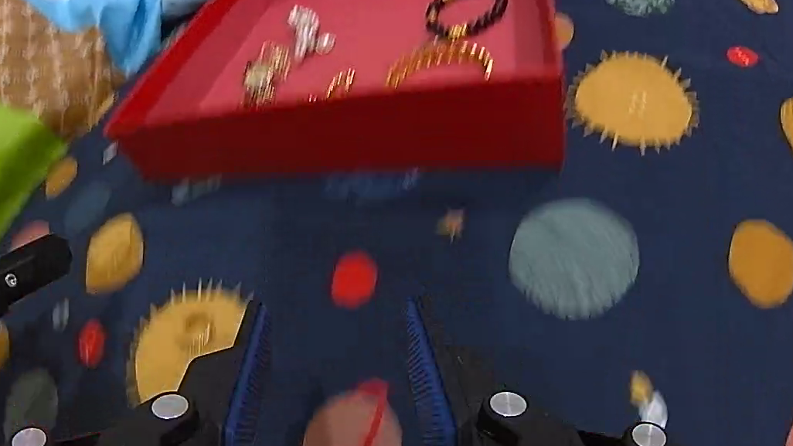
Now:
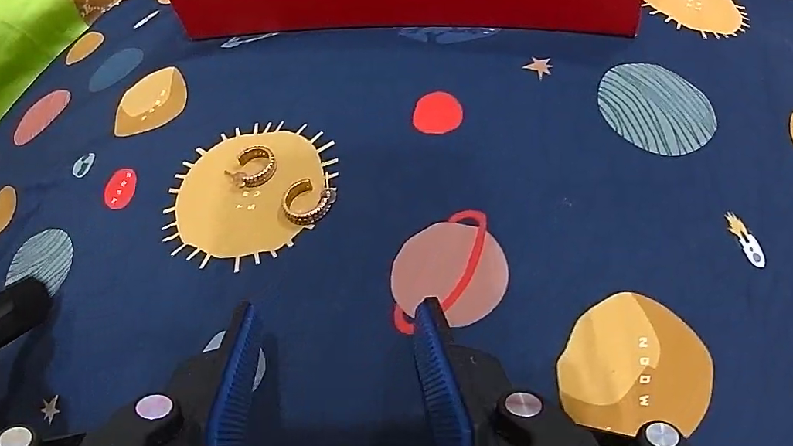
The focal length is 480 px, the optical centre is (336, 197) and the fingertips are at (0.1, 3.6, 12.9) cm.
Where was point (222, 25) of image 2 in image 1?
[173, 171]
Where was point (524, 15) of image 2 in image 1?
[446, 159]
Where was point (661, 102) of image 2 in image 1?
[579, 250]
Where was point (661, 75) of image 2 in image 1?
[584, 214]
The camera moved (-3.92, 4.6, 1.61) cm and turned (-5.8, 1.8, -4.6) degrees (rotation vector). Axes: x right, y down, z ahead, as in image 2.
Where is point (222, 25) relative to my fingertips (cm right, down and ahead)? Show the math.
In image 1: (173, 171)
Lens distortion: too large to triangulate
Estimated depth ≈ 24.6 cm
Right of the camera ≈ -6.2 cm
Down from the camera ≈ -9.4 cm
From the fingertips = (right, down, depth) - fingertips = (-6.2, -9.4, 24.6) - (0.1, 3.6, 12.9) = (-6.3, -13.0, 11.7) cm
Between the fingers? no
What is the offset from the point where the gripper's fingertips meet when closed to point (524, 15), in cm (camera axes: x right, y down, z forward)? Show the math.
In image 1: (446, 159)
Lens distortion: too large to triangulate
Estimated depth ≈ 18.5 cm
Right of the camera ≈ 8.1 cm
Down from the camera ≈ -7.8 cm
From the fingertips = (right, down, depth) - fingertips = (8.1, -7.8, 18.5) - (0.1, 3.6, 12.9) = (8.0, -11.4, 5.6) cm
Between the fingers? no
